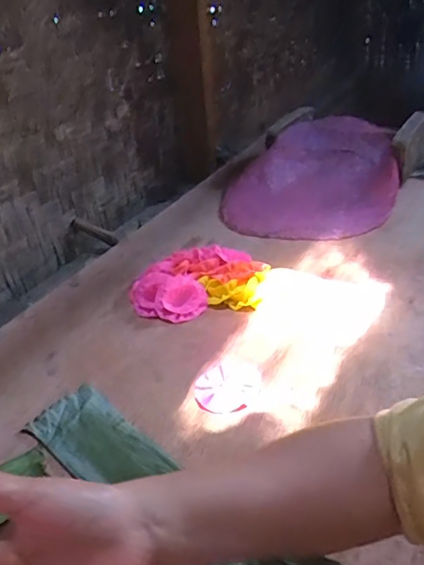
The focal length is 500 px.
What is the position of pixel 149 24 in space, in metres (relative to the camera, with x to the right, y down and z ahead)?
(-0.145, -0.598, 1.166)

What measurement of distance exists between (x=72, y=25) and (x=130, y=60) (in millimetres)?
193

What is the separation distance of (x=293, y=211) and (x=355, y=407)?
525 millimetres

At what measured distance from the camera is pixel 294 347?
63.9cm

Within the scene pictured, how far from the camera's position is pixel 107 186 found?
117.0cm

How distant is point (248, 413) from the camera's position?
0.563 metres

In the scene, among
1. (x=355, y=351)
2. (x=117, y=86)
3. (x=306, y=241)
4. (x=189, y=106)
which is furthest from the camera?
(x=189, y=106)

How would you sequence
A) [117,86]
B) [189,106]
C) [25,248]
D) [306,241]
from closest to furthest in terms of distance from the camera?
1. [306,241]
2. [25,248]
3. [117,86]
4. [189,106]

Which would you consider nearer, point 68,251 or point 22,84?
point 22,84

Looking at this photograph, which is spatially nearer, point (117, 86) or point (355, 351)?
point (355, 351)

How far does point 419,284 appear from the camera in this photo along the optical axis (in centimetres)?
72.2

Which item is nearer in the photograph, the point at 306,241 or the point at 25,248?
the point at 306,241

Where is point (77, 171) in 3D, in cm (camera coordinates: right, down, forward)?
(-29.1, -23.9, 109.1)

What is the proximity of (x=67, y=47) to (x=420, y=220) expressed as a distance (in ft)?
2.385

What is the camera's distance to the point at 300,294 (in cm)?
75.0

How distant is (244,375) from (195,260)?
0.267m

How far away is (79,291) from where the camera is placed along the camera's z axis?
82.5 centimetres

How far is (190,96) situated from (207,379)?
100.2 cm

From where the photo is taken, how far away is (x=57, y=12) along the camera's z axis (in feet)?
3.143

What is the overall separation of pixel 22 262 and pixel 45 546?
0.781 m

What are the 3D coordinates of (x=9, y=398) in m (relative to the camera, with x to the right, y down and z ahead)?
(-0.253, 0.145, 0.633)

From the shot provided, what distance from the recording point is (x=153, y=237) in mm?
981

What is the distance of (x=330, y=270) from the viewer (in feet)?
2.672
